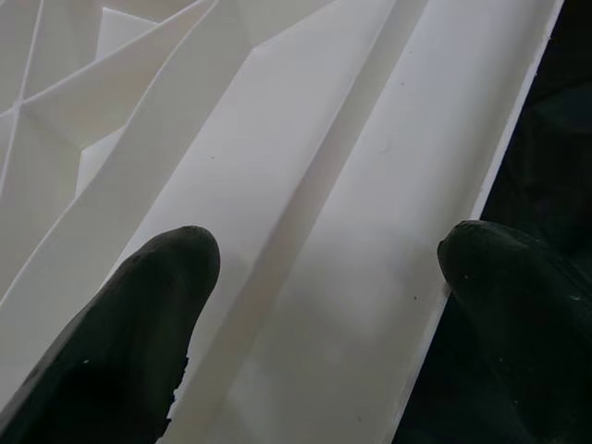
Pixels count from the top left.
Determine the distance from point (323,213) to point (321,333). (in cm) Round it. Close to 5 centimeters.
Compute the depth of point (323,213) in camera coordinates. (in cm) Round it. It's roughly 15 centimeters from the lens.
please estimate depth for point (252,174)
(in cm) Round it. That's 16 centimeters.
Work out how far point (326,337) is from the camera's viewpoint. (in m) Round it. 0.12 meters.
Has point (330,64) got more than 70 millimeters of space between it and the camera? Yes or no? yes
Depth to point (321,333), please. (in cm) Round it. Estimated at 13 centimeters.
